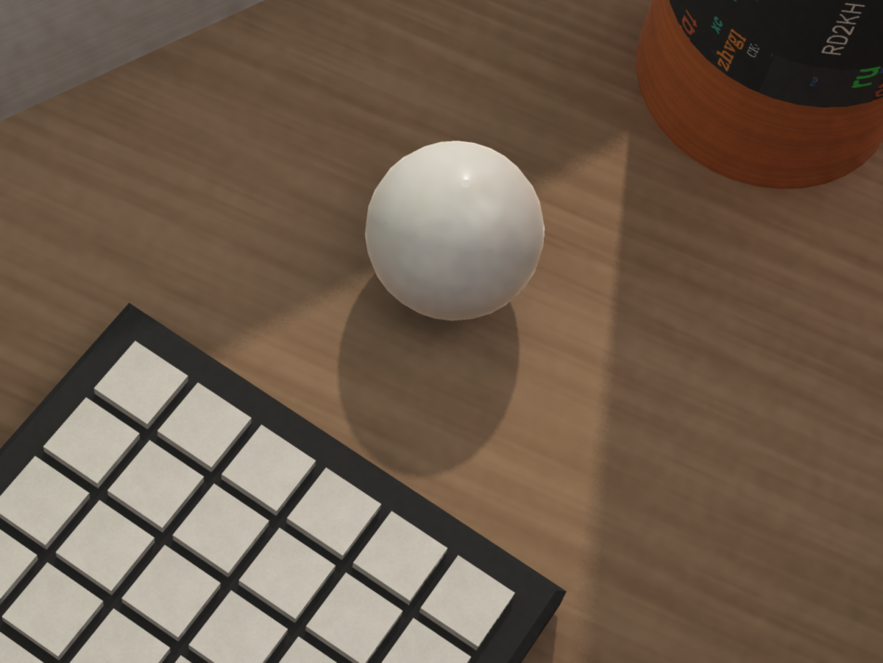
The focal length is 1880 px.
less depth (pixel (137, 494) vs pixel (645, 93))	pixel (137, 494)
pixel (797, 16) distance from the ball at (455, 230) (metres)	0.098
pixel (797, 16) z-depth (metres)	0.457
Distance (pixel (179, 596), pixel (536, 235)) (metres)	0.124
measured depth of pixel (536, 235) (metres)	0.467
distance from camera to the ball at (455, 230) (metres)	0.454
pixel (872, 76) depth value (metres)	0.477
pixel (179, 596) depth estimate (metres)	0.430
